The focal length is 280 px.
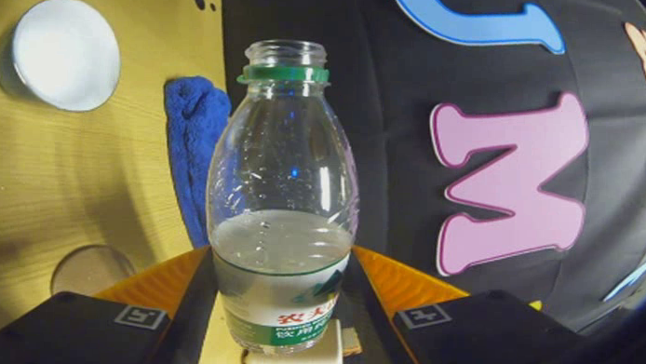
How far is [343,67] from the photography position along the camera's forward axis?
0.484m

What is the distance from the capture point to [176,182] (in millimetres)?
272

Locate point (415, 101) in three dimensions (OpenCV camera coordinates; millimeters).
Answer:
(170, -156, 465)

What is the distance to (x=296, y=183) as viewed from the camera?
10.1cm

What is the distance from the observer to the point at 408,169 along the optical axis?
0.483 meters

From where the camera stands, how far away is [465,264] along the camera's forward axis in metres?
0.473

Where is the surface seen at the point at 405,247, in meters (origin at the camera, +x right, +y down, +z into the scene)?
(0.158, 0.140, 0.500)

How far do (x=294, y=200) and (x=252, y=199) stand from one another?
15mm

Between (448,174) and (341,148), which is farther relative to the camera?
(448,174)

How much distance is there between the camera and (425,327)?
7.0 cm

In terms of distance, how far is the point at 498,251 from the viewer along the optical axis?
454 mm

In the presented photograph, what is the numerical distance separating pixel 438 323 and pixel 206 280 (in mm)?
97

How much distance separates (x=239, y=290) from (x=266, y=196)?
2.09 inches

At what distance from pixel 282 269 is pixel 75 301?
83 millimetres

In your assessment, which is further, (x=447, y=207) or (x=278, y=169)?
(x=447, y=207)

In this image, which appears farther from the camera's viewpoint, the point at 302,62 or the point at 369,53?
the point at 369,53

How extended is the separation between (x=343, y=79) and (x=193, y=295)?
1.590 ft

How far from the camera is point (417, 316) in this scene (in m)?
0.077

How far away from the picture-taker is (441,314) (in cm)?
7.6

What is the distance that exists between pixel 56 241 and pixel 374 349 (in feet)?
0.596

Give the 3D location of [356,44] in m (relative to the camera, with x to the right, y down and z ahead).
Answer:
(0.072, -0.291, 0.472)
